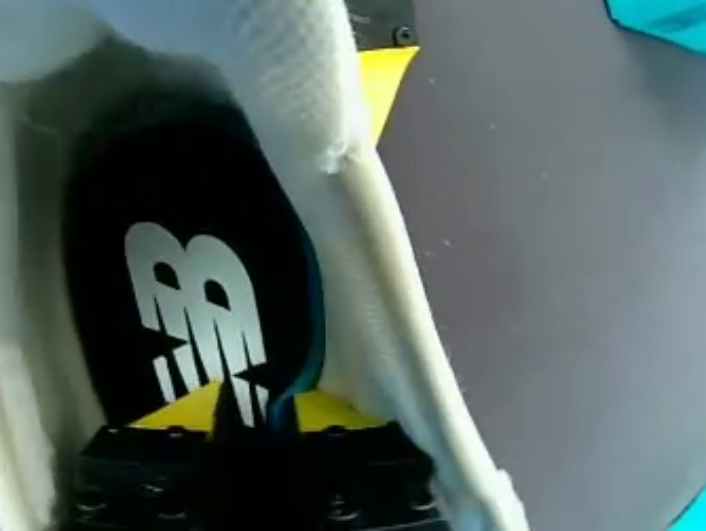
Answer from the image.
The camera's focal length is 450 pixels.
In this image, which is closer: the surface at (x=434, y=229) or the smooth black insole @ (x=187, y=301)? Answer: smooth black insole @ (x=187, y=301)
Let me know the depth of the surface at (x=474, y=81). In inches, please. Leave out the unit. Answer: 6.3
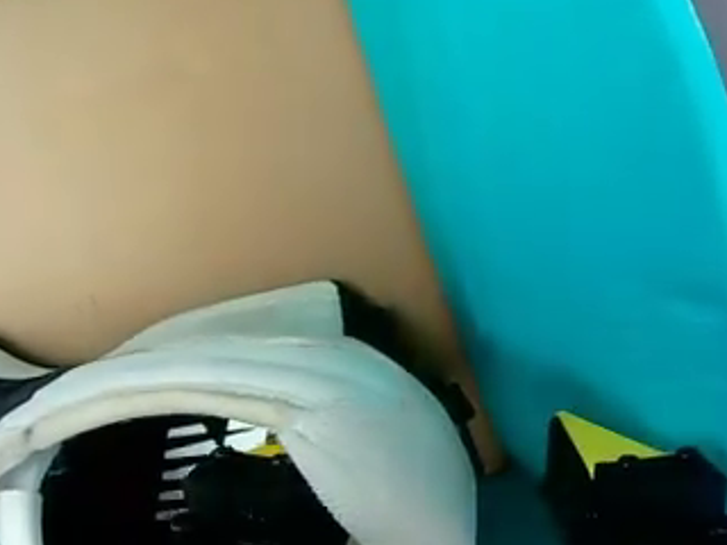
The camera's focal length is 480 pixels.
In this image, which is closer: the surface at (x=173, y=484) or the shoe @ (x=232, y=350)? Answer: shoe @ (x=232, y=350)
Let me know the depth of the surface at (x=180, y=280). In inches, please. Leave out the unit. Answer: 6.6
